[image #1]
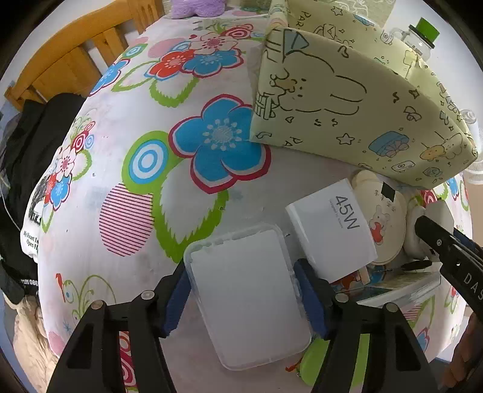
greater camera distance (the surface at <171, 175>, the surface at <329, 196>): The surface at <171, 175>
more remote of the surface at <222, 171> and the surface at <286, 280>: The surface at <222, 171>
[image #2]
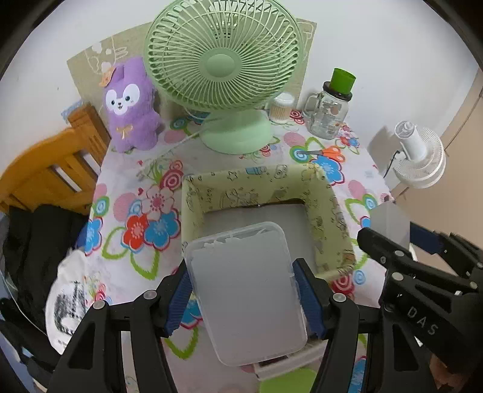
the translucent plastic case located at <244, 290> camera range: 96 mm
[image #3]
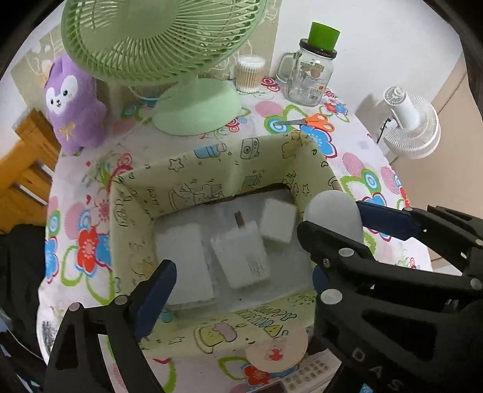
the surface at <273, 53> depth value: 317 mm
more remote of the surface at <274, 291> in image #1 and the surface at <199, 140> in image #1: The surface at <199, 140> in image #1
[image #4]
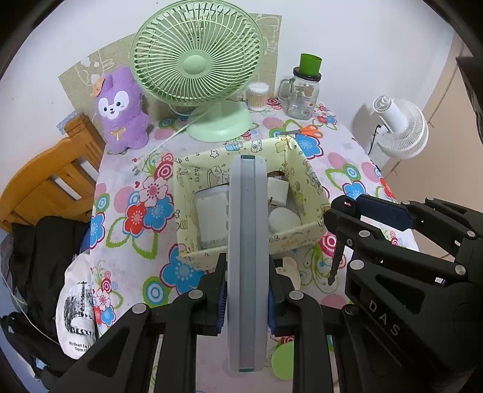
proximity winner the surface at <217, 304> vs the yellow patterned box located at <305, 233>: The surface at <217, 304>
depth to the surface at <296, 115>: 437 mm
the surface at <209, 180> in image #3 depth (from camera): 179 mm
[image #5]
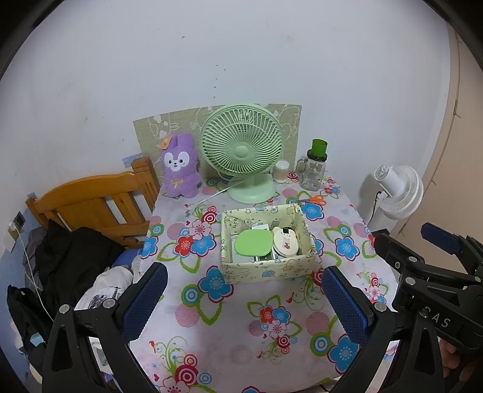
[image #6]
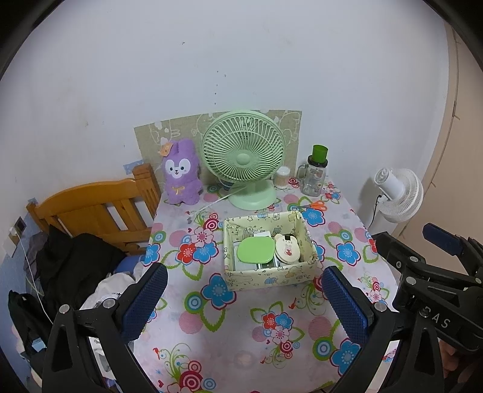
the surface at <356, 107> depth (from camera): 561 mm
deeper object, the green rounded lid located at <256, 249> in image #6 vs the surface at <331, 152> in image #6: The surface at <331, 152> in image #6
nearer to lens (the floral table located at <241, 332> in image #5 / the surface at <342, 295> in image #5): The surface at <342, 295> in image #5
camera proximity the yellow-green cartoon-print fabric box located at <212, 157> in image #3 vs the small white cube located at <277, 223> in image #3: The yellow-green cartoon-print fabric box
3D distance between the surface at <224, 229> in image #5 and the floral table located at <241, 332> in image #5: 232 mm
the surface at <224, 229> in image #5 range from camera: 410 mm
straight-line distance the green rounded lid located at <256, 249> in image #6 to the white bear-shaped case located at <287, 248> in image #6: 76 mm
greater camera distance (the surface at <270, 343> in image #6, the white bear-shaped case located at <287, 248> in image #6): The white bear-shaped case located at <287, 248> in image #6
